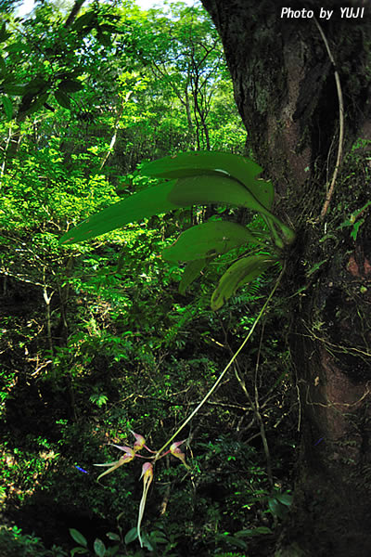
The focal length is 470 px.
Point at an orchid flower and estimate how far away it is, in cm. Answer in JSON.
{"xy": [145, 492], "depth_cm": 25.0}
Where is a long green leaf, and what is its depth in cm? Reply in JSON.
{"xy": [212, 167], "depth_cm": 29.3}
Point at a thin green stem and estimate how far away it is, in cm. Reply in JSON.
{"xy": [225, 369], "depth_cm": 29.2}
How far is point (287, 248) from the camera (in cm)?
30.9
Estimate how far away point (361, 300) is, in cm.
26.5
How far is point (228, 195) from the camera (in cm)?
29.7
